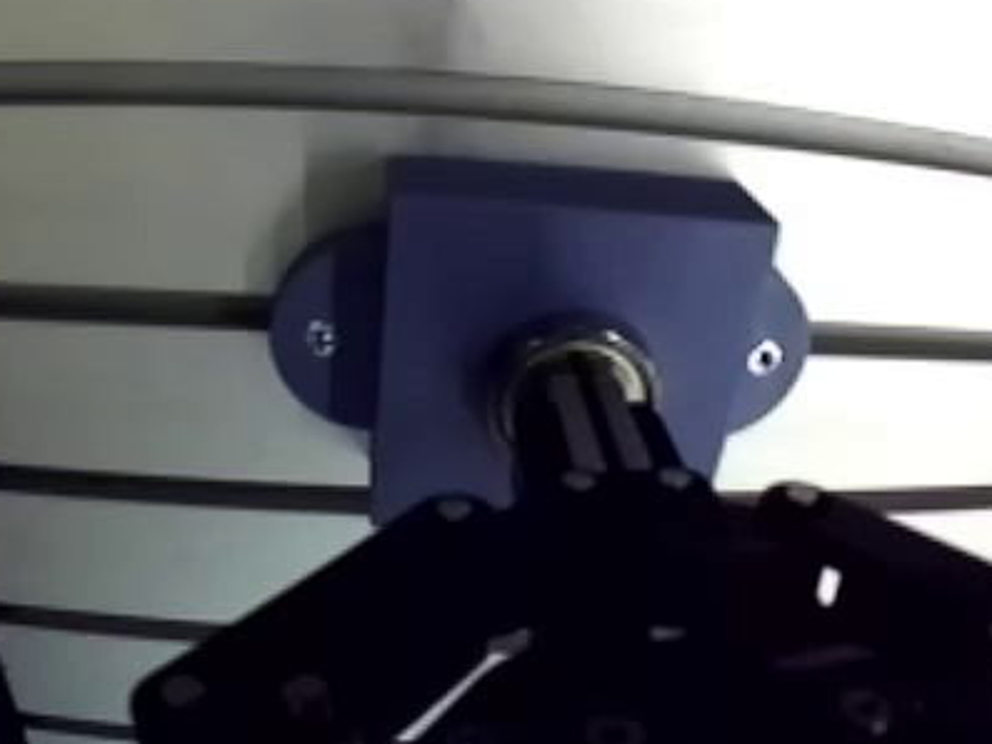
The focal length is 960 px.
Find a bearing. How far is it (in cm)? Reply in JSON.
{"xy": [535, 350], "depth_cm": 17.8}
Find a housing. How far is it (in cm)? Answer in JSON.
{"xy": [458, 270], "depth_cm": 17.7}
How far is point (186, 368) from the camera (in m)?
0.213
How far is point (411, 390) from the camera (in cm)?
18.8
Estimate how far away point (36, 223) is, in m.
0.195
